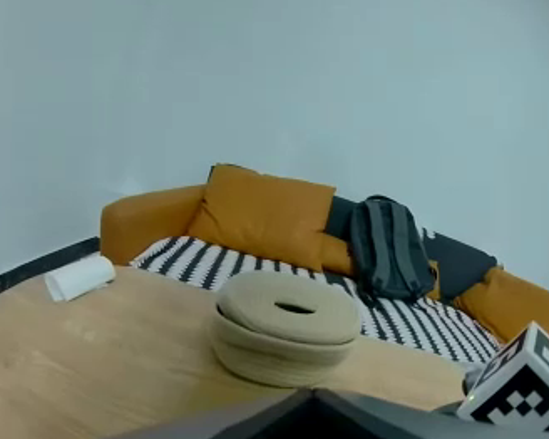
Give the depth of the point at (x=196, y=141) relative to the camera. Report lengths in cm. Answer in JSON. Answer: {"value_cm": 123.3}
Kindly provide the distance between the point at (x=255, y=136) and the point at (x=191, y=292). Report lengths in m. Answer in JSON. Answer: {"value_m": 0.886}
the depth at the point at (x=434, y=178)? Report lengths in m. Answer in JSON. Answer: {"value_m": 1.060}
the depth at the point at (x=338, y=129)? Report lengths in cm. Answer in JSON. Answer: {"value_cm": 111.4}
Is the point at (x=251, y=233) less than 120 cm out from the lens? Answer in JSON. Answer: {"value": true}
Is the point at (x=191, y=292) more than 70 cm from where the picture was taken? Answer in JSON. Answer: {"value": false}
